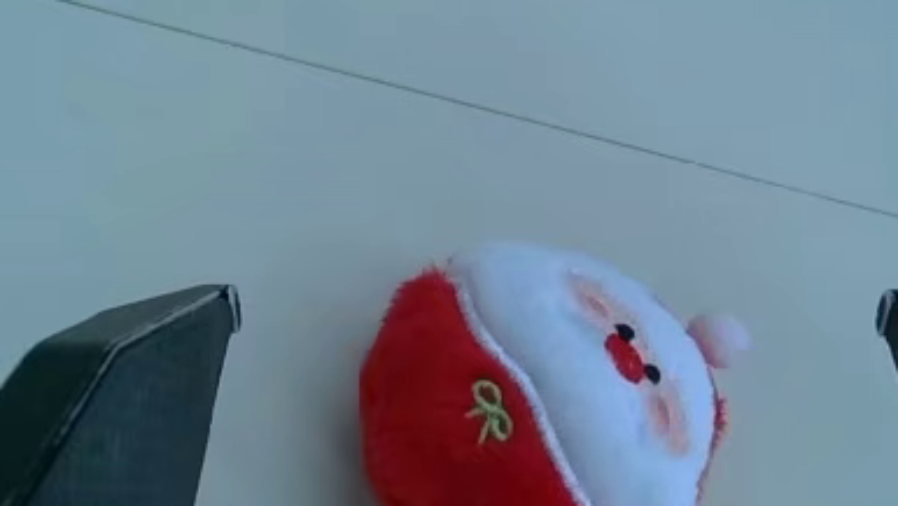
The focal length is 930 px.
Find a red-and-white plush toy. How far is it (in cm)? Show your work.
Position in the image: (546, 413)
Edge pixels: (364, 364), (703, 483)
Size in the image = sqrt((703 - 364)^2 + (483 - 364)^2) = 359 px
Physical size ≈ 6.5 cm
Depth = focal length * physical size / size in the image = 930 * 6.5 / 359 = 16.8 cm
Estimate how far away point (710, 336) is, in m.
0.21
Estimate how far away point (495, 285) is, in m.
0.17
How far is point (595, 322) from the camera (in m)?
0.17
